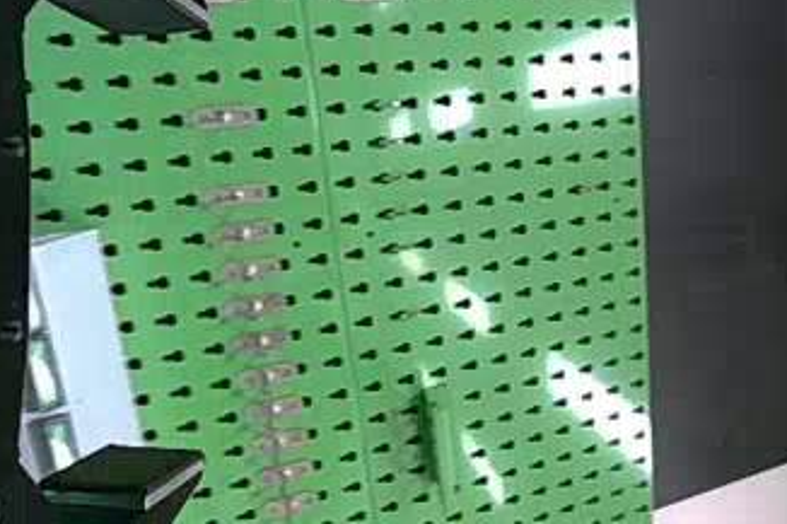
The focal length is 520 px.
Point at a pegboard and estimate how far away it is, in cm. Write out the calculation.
Pixel: (438, 148)
Endpoints: (101, 235), (639, 231)
Span in pixels = √((639 - 101)² + (235 - 231)²) = 538 px
Physical span ≈ 76.2 cm
Distance = focal length × physical span / span in pixels = 520 × 76.2 / 538 = 73.7 cm
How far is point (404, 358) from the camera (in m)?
0.763
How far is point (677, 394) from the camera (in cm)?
101.3
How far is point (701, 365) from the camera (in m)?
1.020
